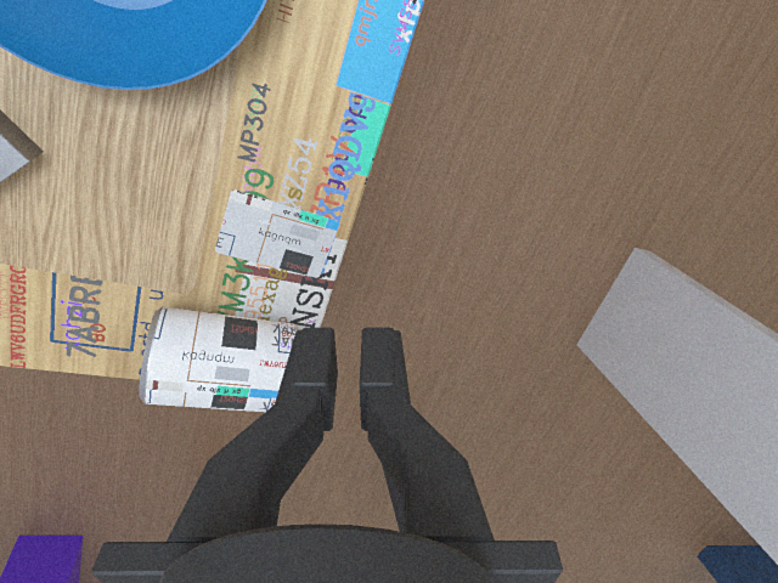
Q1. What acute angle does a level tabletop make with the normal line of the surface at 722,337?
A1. 0 degrees

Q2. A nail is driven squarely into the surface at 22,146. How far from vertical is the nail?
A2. 89 degrees

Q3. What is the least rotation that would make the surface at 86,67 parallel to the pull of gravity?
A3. 34 degrees

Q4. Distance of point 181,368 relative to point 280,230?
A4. 13 cm

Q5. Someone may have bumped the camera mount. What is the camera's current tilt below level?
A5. 57 degrees

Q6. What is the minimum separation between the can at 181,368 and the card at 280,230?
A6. 4 cm

